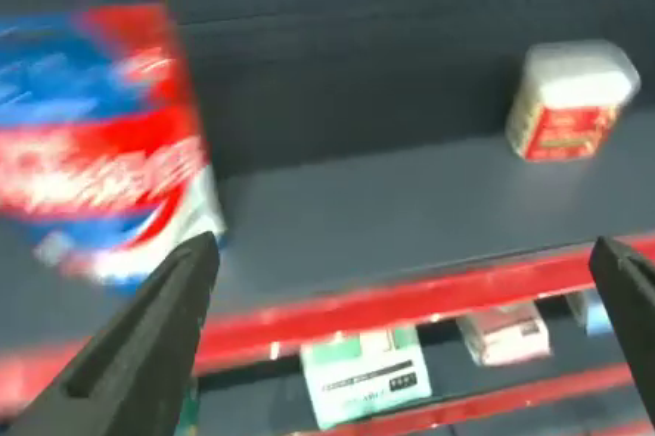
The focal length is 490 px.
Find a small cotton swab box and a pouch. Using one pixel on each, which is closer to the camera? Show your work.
Small cotton swab box: at (571, 100), depth ≈ 38.6 cm
Pouch: at (75, 162), depth ≈ 28.8 cm
Compare the depths: 28.8 < 38.6
Closer: pouch
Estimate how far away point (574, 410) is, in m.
1.116
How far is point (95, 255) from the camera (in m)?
0.343
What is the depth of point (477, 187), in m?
0.425
